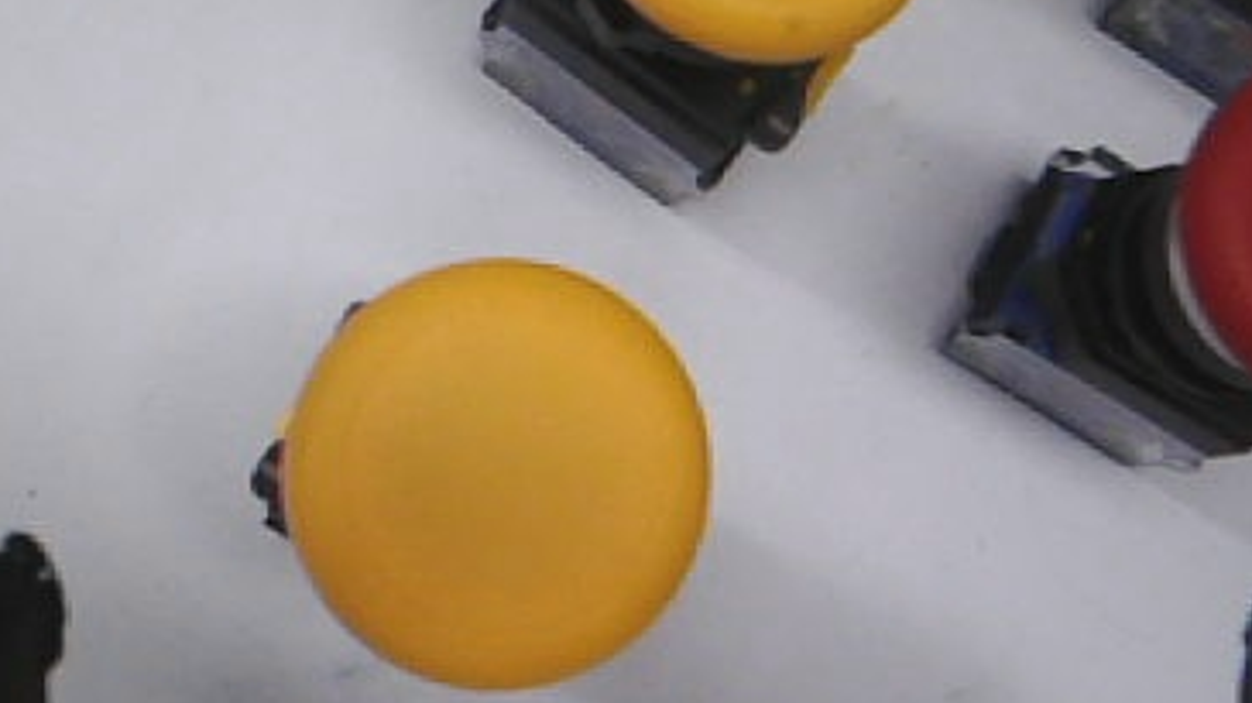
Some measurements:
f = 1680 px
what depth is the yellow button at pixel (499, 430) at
Roughly 15.0 centimetres
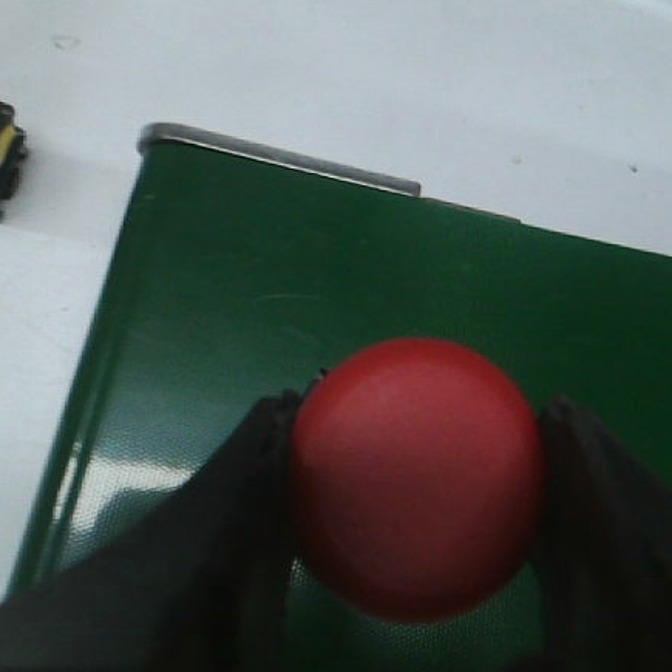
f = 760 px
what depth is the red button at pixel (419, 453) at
Roughly 10.8 centimetres
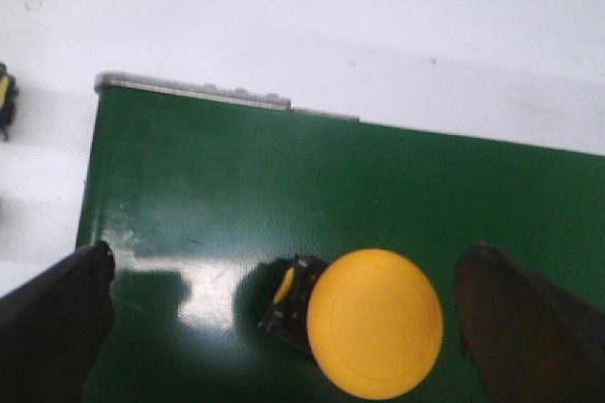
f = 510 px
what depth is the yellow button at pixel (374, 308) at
Roughly 13.8 centimetres
